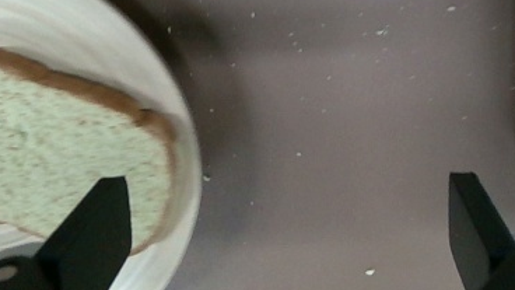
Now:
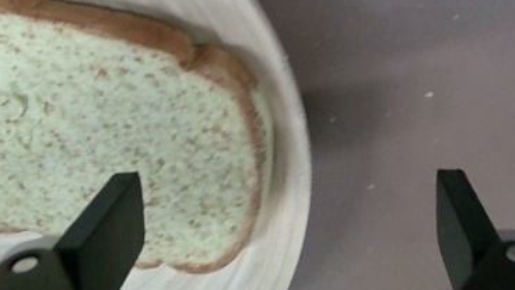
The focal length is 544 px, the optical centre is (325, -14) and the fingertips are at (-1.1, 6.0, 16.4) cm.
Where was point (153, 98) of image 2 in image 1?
[112, 141]
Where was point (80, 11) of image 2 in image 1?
[72, 83]
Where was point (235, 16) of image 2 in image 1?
[168, 94]
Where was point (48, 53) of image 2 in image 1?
[48, 107]
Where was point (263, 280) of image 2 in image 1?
[162, 260]
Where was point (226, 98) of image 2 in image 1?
[159, 145]
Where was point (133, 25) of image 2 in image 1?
[106, 95]
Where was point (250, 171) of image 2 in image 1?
[167, 190]
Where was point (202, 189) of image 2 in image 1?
[133, 200]
